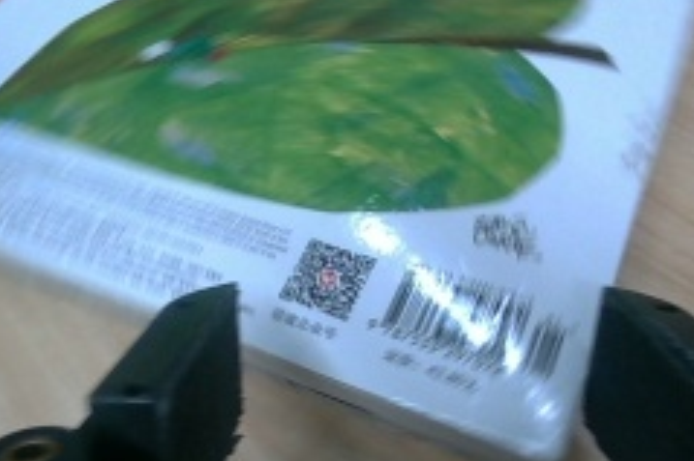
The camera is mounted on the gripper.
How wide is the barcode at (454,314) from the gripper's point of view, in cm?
About 1.6 cm
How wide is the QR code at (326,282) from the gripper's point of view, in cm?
About 1.4 cm
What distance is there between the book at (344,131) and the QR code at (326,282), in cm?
About 3.8 cm
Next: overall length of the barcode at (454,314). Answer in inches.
About 1.2 in
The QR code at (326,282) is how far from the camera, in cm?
About 12.4 cm
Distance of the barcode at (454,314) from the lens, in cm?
About 11.8 cm
